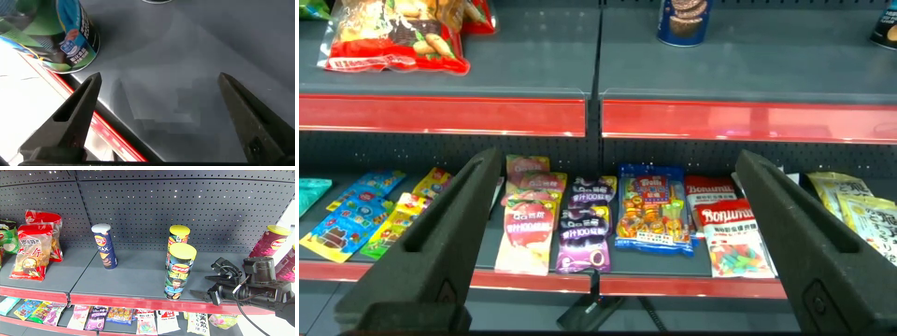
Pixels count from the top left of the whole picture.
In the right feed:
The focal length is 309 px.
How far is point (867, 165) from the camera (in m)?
0.78
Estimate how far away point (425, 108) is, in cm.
33.5
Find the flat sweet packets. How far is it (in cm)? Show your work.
Pixel: (654, 210)
Edge pixels: (619, 207), (686, 211)
Span in pixels = √((686 − 619)² + (211 − 207)²) = 67 px
Physical span ≈ 14.9 cm
Distance from the camera = focal length × physical span / span in pixels = 309 × 14.9 / 67 = 68.7 cm
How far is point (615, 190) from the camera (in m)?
0.72
